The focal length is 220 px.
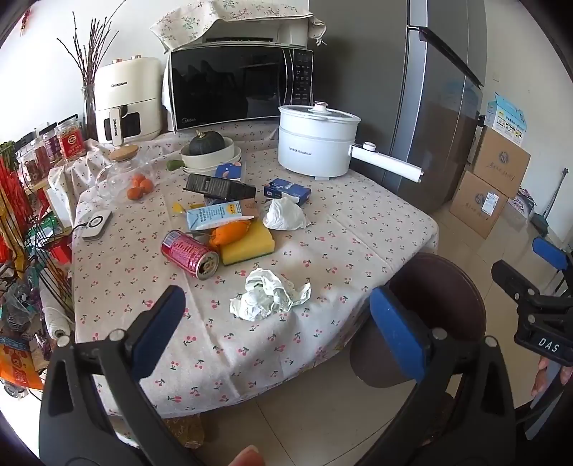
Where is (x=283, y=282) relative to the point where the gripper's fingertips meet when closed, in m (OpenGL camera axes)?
(0.008, -0.034, -0.131)

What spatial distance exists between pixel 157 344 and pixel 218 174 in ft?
1.546

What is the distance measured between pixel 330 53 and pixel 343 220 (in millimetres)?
737

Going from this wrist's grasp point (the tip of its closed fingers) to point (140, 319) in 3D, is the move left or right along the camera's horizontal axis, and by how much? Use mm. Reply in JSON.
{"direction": "left", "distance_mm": 57}

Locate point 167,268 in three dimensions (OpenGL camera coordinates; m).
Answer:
(-0.181, -0.071, -0.326)

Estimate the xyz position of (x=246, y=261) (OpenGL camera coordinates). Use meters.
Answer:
(-0.049, -0.058, -0.351)

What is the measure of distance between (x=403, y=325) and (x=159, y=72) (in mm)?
804

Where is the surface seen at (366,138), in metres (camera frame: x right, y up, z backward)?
(0.321, 0.315, -0.705)

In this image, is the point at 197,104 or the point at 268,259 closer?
the point at 268,259

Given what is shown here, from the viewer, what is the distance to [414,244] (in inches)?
14.97

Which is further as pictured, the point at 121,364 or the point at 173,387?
the point at 173,387

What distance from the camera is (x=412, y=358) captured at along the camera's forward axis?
62 millimetres

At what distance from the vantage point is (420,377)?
53 millimetres

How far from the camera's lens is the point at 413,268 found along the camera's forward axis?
416 millimetres

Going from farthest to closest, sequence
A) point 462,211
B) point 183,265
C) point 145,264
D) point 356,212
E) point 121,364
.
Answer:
point 462,211, point 356,212, point 145,264, point 183,265, point 121,364

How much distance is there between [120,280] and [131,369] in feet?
1.059

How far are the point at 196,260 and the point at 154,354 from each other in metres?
0.227

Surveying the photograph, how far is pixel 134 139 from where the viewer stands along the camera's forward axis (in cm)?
54.4

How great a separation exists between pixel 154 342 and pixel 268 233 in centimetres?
29.6

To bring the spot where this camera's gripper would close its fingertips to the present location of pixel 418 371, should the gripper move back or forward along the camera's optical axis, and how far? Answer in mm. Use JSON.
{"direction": "back", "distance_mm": 75}

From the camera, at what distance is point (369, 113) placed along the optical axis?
25.53 inches

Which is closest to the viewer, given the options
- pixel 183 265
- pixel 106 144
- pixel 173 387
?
pixel 173 387

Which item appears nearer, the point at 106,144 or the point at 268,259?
the point at 268,259

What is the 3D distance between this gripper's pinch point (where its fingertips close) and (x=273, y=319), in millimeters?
155

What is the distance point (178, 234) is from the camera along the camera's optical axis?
0.320 m

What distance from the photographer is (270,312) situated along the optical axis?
0.264 m

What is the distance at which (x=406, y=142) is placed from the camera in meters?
0.563
